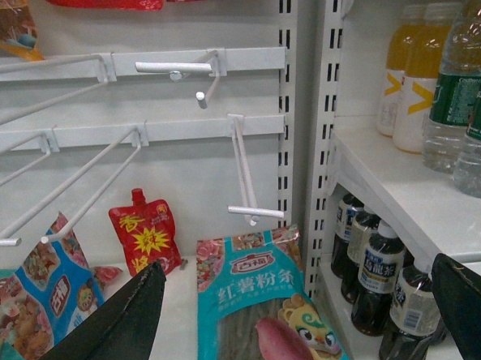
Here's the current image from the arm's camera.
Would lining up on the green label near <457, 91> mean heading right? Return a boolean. True
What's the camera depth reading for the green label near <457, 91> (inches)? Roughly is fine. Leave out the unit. 14
